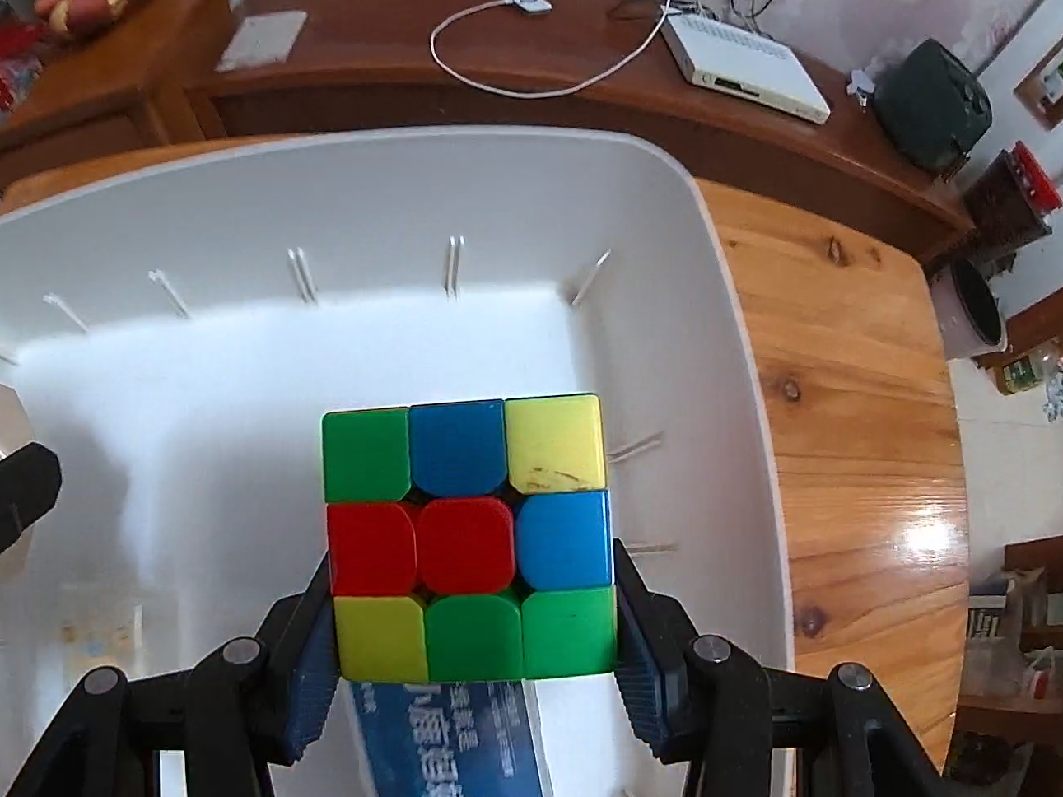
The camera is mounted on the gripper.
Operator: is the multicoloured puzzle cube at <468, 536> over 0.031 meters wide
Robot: yep
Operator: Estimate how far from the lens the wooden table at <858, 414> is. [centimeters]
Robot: 21.8 centimeters
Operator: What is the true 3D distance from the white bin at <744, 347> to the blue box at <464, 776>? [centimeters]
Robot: 14.9 centimeters
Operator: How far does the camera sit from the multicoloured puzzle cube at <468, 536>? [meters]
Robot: 0.089 meters
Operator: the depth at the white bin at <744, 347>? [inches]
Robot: 4.7 inches
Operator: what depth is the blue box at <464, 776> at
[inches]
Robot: 5.1 inches
